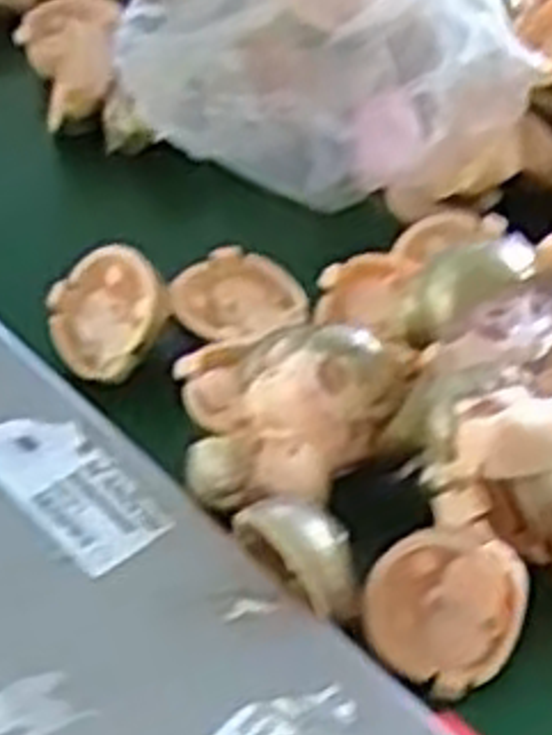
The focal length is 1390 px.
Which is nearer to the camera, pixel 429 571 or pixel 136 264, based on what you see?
pixel 429 571

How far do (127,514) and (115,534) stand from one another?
0.010m

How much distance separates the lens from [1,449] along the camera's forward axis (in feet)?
1.542

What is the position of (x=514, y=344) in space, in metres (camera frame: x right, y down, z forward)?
(0.078, -0.007, 0.450)

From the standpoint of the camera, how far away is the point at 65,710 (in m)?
0.399

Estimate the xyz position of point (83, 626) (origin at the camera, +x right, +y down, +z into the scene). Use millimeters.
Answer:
(-57, 77, 418)

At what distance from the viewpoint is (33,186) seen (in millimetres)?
642

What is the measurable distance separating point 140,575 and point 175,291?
0.440ft

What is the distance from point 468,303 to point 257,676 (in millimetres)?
140

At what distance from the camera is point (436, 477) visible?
0.432 metres

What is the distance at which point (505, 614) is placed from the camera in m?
0.416

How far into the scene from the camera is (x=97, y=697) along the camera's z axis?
401mm

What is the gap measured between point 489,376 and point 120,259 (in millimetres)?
160

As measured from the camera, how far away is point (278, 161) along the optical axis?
0.547 meters

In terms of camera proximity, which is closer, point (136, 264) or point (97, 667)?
point (97, 667)

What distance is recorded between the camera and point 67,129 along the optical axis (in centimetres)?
62.5

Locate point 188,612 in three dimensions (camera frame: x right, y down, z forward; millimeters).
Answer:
(-26, 74, 419)

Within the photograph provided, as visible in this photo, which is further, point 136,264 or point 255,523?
point 136,264

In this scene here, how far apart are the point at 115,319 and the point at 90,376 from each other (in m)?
0.023

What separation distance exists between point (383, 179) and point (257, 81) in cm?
6.8

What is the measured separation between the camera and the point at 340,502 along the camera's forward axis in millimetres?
455
